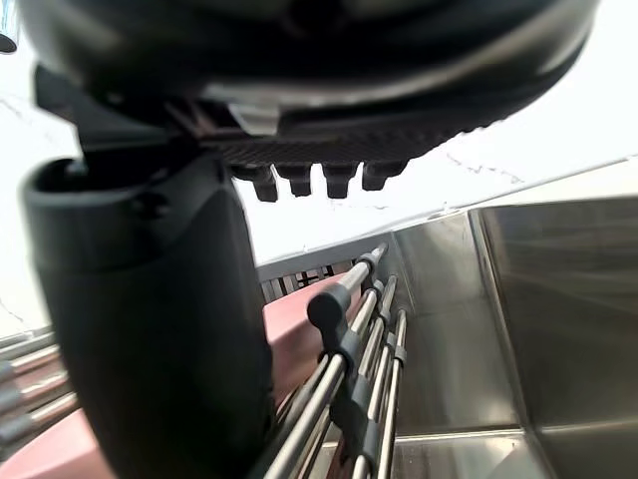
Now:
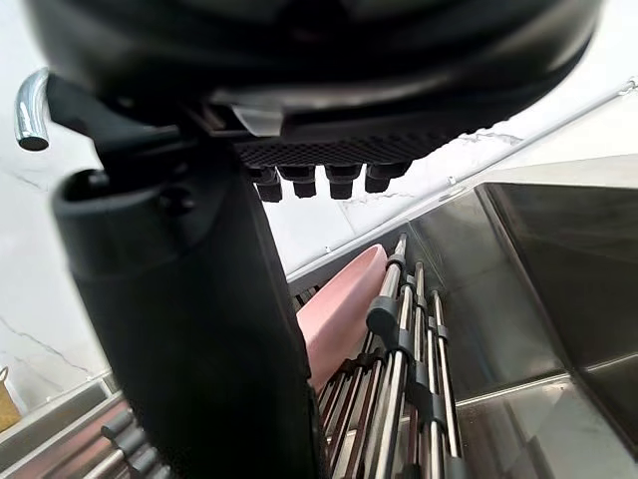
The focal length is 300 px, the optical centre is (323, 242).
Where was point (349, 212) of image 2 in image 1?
[336, 214]
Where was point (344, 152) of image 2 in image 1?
on the gripper
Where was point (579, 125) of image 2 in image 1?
[586, 179]
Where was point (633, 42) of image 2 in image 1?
out of view
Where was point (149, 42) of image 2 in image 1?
on the gripper
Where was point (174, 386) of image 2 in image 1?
on the gripper
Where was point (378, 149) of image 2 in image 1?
on the gripper
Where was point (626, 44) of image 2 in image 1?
out of view
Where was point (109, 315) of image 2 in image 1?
on the gripper
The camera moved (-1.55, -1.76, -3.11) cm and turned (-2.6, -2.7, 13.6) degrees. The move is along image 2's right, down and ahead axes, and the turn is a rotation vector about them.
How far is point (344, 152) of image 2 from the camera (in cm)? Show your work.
Same point in image 1: it moves with the camera, so can't triangulate
Depth by eye ≈ 7.9 cm
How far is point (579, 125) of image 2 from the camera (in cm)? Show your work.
Same point in image 1: (586, 179)
Lens distortion: small
Without the rotation = (586, 179) rotated by (2.6, 2.7, -13.6) degrees = (591, 96)
Parallax in y = 96 - 125 = -29 px
Pixels from centre = 96 - 242 = -146 px
Depth = (focal length * move down - pixels from centre * move ahead) / parallax = (300 * (-1.76) - (-146) * (-3.11)) / (-29) = (-528 - 454.06) / (-29) = -982.06 / (-29) = 33.9 cm
